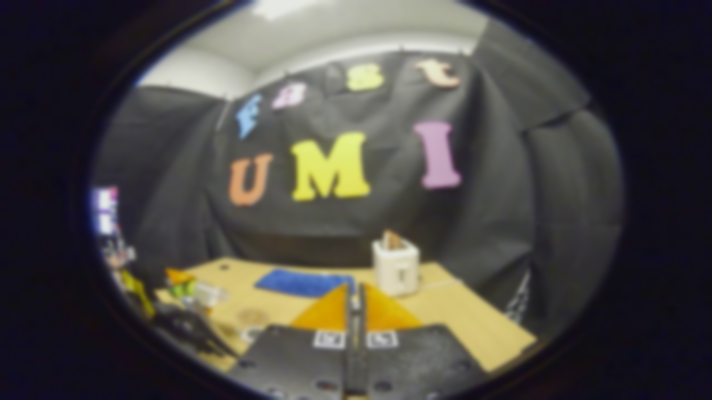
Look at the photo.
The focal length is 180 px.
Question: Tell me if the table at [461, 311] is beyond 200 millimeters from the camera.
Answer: Yep.

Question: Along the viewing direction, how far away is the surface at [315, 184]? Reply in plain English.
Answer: Roughly 767 millimeters.

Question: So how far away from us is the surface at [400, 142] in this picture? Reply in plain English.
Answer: Estimated at 659 millimeters.

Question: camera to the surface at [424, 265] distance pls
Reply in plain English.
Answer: 726 millimeters or so.

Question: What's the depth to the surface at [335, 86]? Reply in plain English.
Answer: I'd say 725 millimeters.

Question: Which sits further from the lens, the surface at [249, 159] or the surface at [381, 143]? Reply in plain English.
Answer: The surface at [249, 159] is more distant.

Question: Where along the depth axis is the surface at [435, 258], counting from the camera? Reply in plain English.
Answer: Approximately 699 millimeters.

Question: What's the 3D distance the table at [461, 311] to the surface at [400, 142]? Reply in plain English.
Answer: Around 693 millimeters, point to point.

